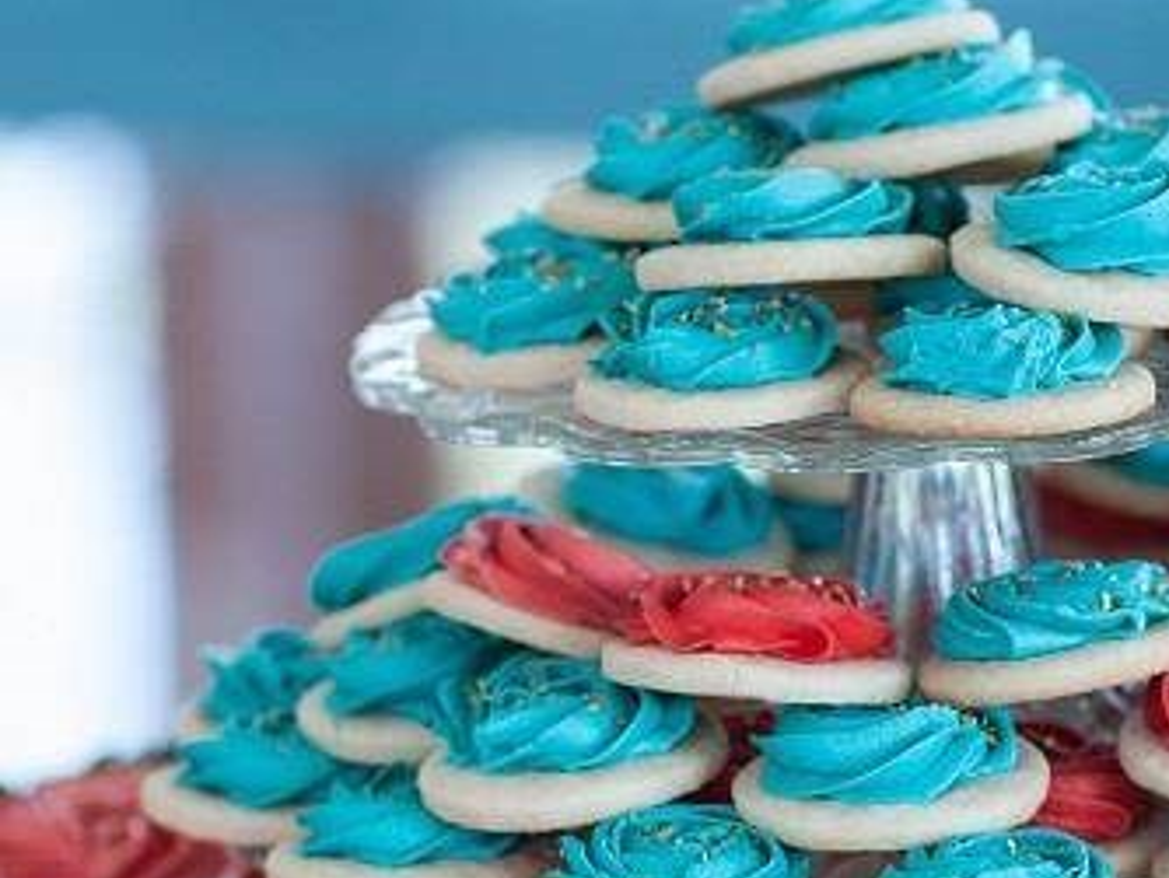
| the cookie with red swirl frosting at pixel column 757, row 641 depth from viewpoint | 0.836 m. |
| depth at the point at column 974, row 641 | 0.846 m. |
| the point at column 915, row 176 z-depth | 0.881 m. |
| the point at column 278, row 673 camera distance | 0.954 m. |
